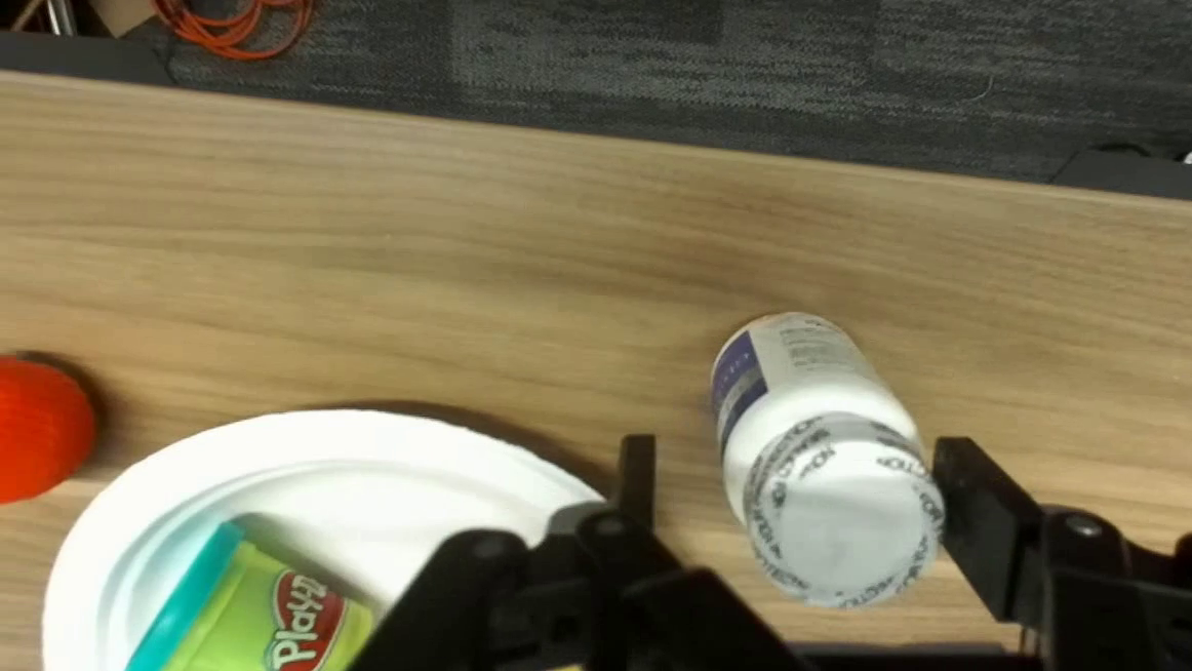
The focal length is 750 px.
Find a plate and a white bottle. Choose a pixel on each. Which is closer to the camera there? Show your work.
Plate: at (349, 485), depth ≈ 24.3 cm
White bottle: at (836, 504), depth ≈ 14.2 cm
Compare the depths: 14.2 < 24.3
Closer: white bottle
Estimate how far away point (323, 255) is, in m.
0.219
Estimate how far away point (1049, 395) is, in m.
0.233
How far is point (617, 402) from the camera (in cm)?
23.5
